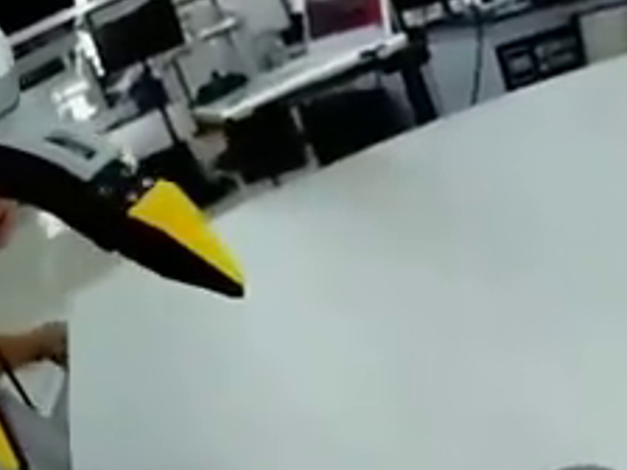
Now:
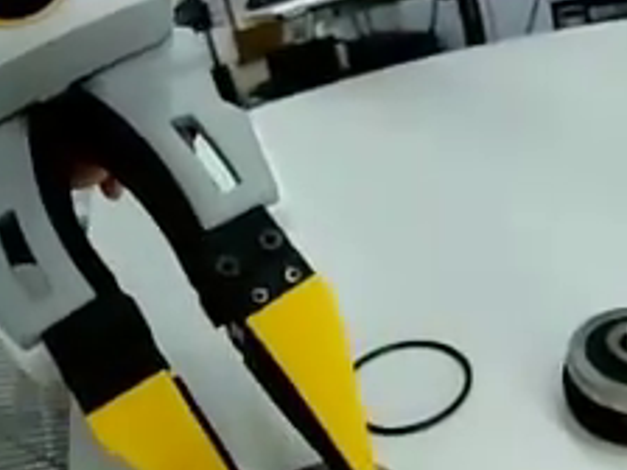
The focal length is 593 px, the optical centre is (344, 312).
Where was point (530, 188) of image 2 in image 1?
[482, 310]
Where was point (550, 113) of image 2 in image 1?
[498, 208]
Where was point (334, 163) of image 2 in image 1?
[292, 289]
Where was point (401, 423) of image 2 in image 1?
out of view
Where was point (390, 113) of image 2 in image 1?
[343, 220]
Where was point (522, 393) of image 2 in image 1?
out of view
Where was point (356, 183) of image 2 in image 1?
[315, 314]
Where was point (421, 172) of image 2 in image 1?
[376, 296]
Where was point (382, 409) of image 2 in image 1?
out of view
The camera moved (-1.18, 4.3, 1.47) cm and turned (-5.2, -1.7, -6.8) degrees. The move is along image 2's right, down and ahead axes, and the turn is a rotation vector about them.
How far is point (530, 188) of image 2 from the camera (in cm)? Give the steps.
In image 1: (482, 310)
Lens distortion: too large to triangulate
Depth ≈ 28.3 cm
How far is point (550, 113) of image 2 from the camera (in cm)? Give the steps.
In image 1: (498, 208)
Lens distortion: too large to triangulate
Depth ≈ 37.9 cm
